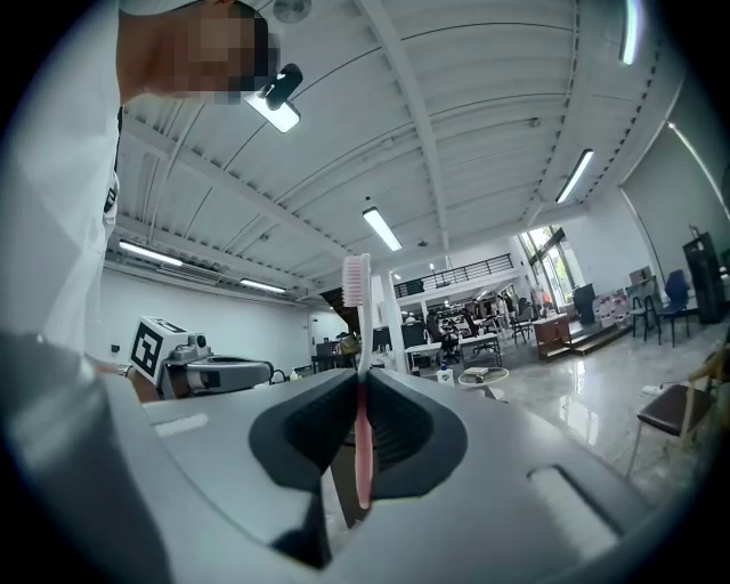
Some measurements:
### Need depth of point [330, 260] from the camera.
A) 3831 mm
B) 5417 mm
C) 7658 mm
A) 3831 mm

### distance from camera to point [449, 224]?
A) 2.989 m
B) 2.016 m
A) 2.989 m

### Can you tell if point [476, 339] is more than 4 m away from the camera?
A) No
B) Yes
A) No

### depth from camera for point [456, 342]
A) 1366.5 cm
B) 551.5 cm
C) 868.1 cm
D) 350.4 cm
D) 350.4 cm

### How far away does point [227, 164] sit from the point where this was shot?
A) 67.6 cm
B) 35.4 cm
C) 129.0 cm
C) 129.0 cm

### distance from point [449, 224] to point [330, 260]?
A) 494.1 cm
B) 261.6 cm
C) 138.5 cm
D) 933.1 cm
B) 261.6 cm

